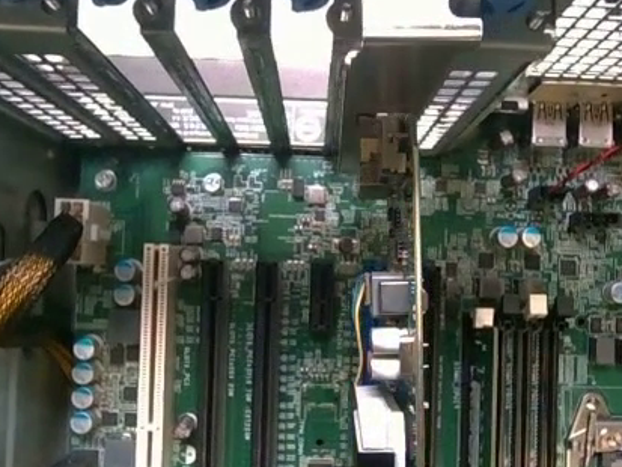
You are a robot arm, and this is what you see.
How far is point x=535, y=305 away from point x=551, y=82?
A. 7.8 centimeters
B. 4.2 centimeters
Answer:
A
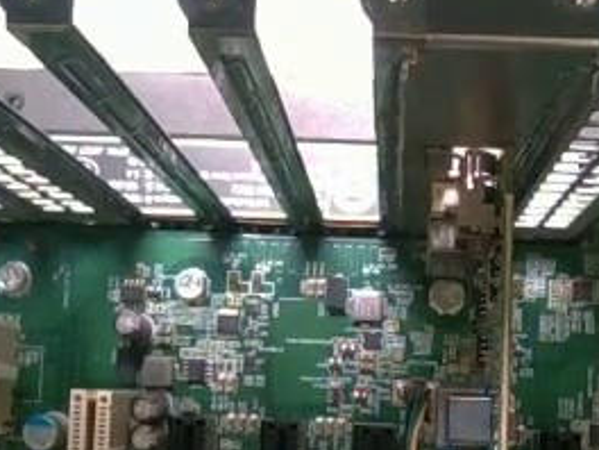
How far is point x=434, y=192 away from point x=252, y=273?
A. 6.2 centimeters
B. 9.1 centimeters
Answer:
A
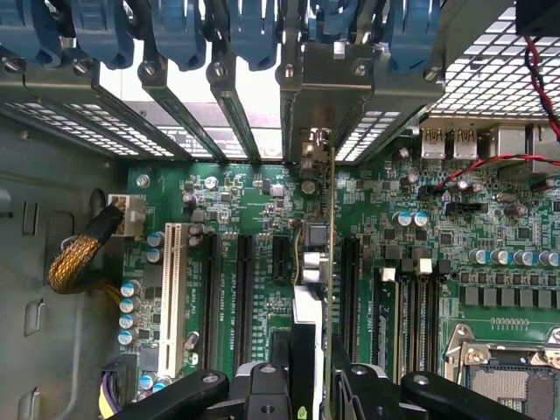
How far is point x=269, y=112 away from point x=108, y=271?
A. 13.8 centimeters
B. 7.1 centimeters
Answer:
A
